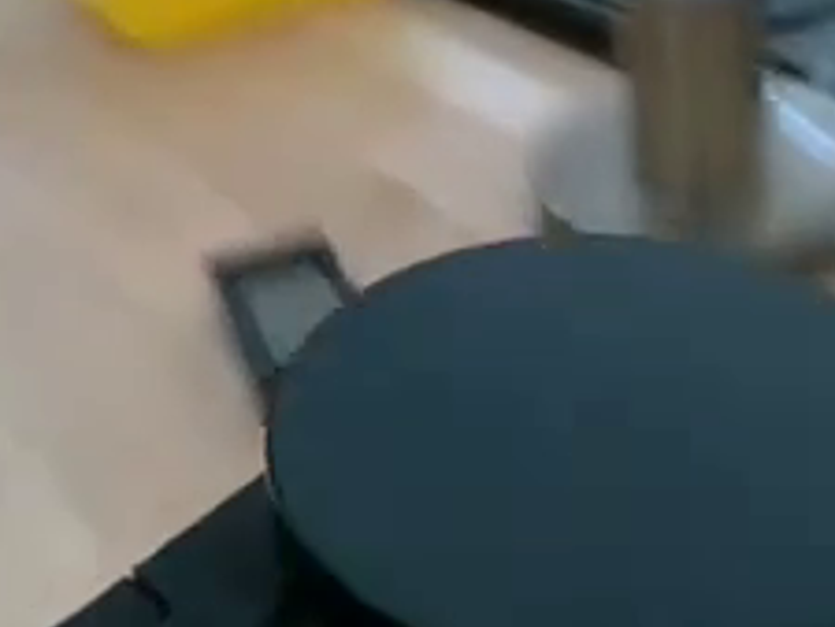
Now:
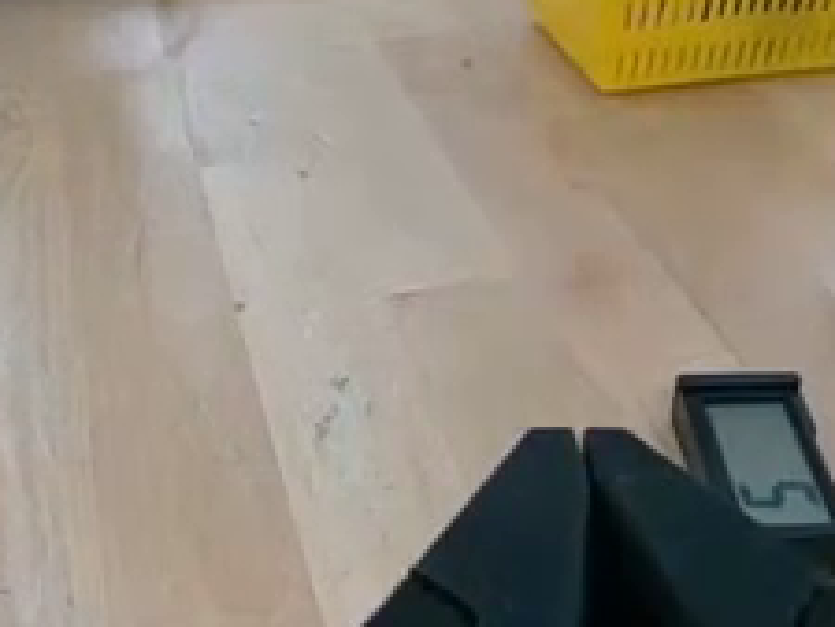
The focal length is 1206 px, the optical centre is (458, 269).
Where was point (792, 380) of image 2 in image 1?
[321, 240]
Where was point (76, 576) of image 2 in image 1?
out of view
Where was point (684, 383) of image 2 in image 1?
[218, 270]
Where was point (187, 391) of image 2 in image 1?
out of view
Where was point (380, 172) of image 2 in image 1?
out of view
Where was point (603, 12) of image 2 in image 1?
out of view
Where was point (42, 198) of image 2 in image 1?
out of view
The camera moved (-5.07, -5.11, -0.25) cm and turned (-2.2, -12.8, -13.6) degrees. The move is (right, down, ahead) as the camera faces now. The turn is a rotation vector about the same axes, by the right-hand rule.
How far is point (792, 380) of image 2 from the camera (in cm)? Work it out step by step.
Same point in image 1: (321, 240)
Lens distortion: small
With the camera's turn undone = (321, 240) rotated by (2.2, 12.8, 13.6) degrees = (605, 194)
Disparity in x = 605 - 792 = -187 px
Pixels from centre = 605 - 458 = 147 px
Depth = (focal length · move right - pixels from centre · move ahead) / disparity = (1206 · (-5.07) - 147 · (-0.25)) / (-187) = (-6114.42 - (-36.75)) / (-187) = -6077.67 / (-187) = 32.5 cm
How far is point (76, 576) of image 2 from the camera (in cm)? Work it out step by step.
Same point in image 1: out of view, so can't triangulate
Depth by eye ≈ 28.7 cm
